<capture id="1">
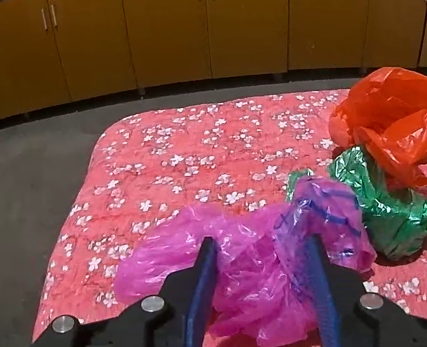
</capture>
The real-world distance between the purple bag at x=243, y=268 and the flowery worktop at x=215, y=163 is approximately 0.143m.
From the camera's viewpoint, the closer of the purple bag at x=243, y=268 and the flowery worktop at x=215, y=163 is the purple bag.
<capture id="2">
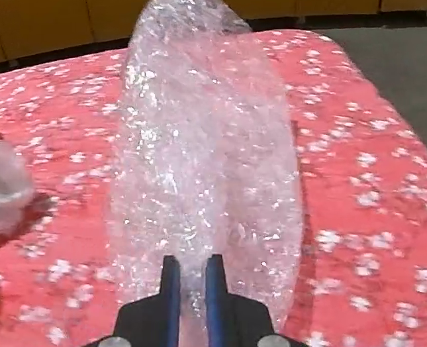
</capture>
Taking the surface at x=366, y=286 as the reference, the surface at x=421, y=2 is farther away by 1.341m.
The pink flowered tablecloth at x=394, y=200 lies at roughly 0.205m from the camera.
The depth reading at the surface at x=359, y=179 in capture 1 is 0.152m.
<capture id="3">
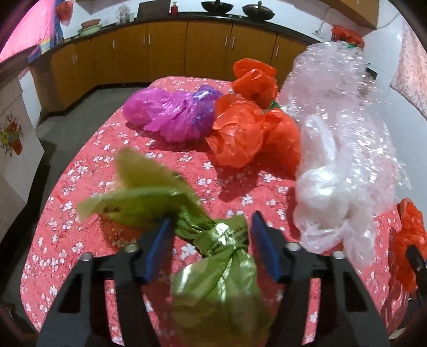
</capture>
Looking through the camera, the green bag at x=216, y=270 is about 0.088m away.
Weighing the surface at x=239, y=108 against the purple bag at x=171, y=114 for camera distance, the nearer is the surface at x=239, y=108.
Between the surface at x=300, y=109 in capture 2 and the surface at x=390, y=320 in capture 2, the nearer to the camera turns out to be the surface at x=390, y=320 in capture 2.
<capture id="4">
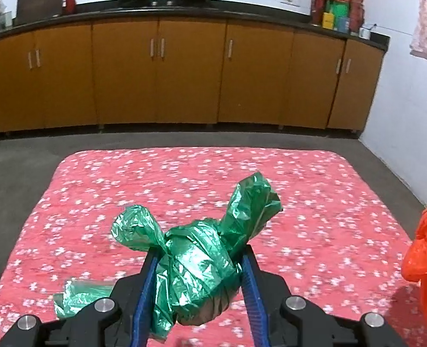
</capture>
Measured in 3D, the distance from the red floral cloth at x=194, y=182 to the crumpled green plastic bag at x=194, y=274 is 0.303m.
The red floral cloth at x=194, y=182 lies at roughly 0.395m from the camera.
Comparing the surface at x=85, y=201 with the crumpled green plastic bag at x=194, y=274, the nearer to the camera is the crumpled green plastic bag at x=194, y=274.
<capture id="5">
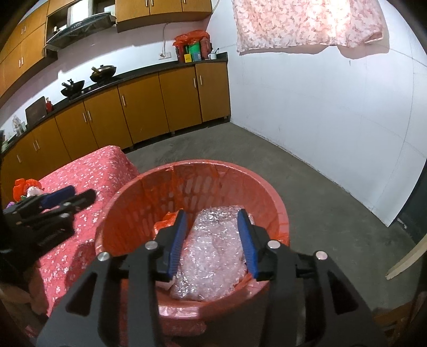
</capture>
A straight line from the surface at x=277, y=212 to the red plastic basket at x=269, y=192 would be 0.039m long.
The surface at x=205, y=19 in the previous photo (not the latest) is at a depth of 1.300m.
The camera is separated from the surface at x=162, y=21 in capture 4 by 1.272m.
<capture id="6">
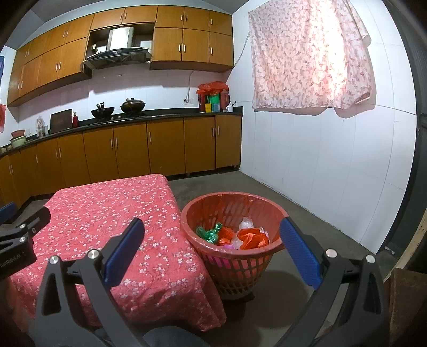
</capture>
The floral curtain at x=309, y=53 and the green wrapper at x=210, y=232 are 1.421m apart.
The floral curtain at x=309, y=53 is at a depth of 0.852m.
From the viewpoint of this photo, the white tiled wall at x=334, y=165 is 0.955m away.
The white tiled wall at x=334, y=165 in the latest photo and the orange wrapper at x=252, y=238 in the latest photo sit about 1.019m from each other.
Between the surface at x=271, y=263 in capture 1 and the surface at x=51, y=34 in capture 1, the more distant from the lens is the surface at x=51, y=34 in capture 1.
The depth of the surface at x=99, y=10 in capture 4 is 1.563m.
